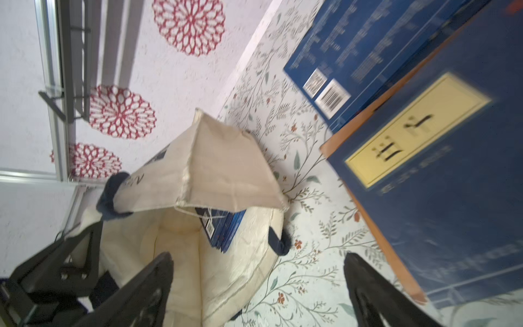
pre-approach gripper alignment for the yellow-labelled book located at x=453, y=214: Right: 12 cm and up: 1 cm
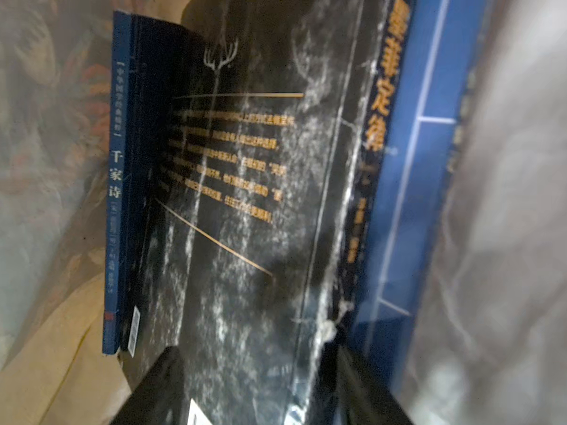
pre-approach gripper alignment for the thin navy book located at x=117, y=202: Left: 8 cm and up: 0 cm
